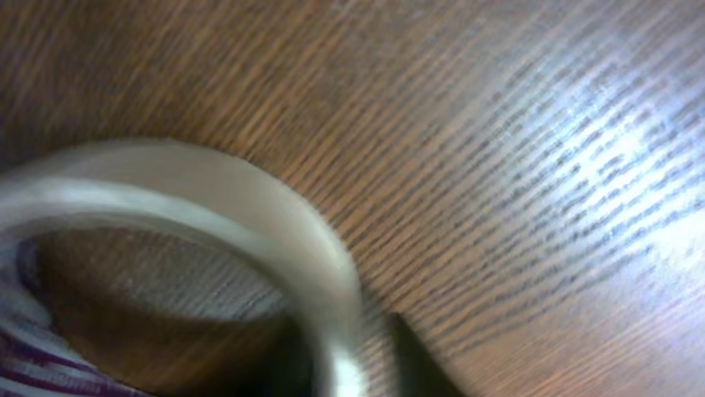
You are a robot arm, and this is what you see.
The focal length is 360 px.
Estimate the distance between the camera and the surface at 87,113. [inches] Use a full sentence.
In camera coordinates, the surface at 87,113 has a depth of 2.9 in.
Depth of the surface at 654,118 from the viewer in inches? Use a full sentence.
The distance between the lens and the surface at 654,118 is 3.1 in.
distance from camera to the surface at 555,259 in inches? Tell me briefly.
The surface at 555,259 is at a depth of 3.7 in.
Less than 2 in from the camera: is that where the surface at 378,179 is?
no
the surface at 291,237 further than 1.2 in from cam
yes
